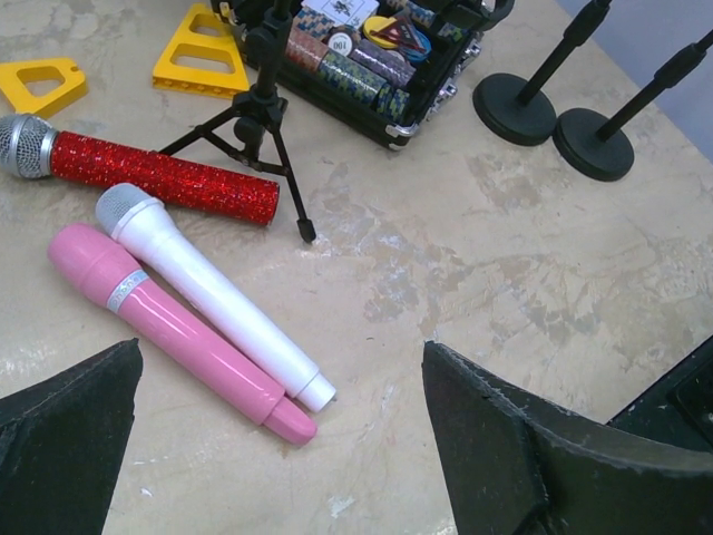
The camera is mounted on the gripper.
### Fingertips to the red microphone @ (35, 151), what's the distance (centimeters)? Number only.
32.0

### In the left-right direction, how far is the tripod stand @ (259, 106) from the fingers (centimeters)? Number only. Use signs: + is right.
-2.9

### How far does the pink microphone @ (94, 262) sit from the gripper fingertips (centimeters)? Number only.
23.9

